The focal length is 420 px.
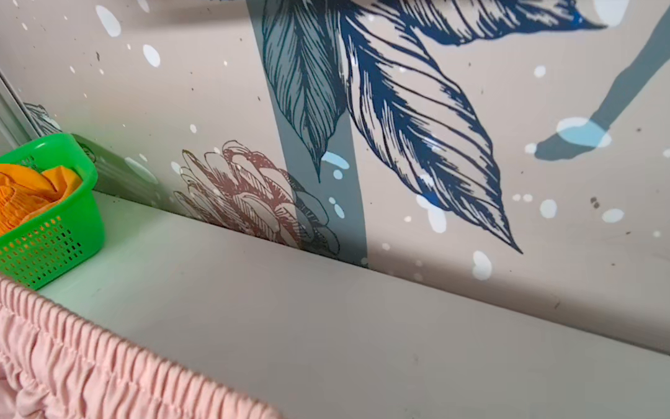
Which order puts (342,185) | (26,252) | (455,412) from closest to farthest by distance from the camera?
(455,412) → (342,185) → (26,252)

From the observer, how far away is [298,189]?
45.5 cm

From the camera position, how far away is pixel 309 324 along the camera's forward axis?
0.394 meters

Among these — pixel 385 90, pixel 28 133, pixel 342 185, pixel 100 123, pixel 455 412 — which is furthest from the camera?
pixel 28 133

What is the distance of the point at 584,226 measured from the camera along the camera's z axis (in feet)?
1.072

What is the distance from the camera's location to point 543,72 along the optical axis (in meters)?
0.287

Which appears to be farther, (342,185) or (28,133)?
(28,133)

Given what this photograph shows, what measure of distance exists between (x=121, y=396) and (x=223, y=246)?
1.216 feet

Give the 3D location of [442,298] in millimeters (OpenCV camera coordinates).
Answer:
(96, 79, 393)

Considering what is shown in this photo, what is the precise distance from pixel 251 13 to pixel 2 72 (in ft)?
1.762

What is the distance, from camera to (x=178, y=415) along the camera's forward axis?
125 millimetres

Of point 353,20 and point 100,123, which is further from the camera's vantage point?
point 100,123

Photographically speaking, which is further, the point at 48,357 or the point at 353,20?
the point at 353,20

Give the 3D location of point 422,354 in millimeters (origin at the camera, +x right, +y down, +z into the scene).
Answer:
(71, 115, 352)

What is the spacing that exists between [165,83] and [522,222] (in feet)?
1.261

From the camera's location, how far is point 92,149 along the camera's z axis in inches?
25.11

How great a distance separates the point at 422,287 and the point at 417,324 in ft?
0.136

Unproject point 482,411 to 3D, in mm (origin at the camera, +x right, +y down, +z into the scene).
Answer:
(107, 140, 310)

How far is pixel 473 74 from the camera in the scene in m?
0.307

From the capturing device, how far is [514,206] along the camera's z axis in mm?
346

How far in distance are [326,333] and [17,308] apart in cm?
26.0

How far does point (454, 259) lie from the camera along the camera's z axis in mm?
399

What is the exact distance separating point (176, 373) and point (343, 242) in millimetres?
340
